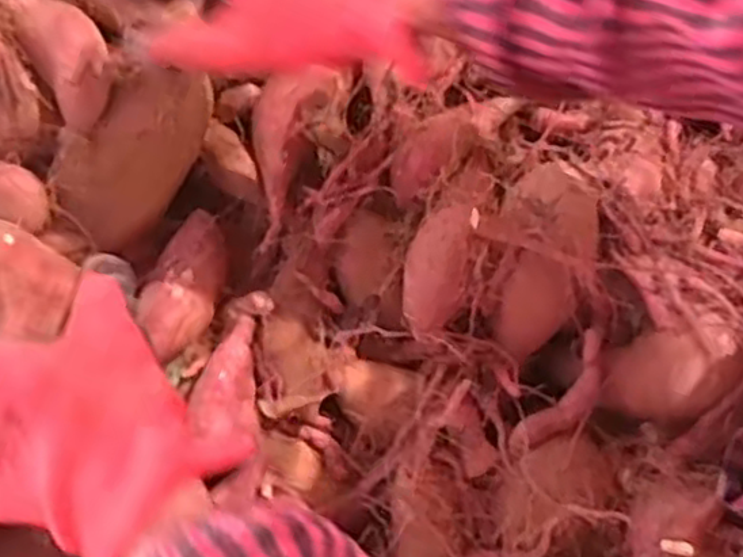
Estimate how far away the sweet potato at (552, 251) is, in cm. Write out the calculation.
Endpoints: (544, 163), (524, 363)
True size ~ 11.7 cm
Apparent size = sqrt((544 - 524)**2 + (363 - 163)**2) = 201 px
Focal length ~ 890 px
Depth = focal length * true size / apparent size = 890 * 11.7 / 201 = 51.8 cm
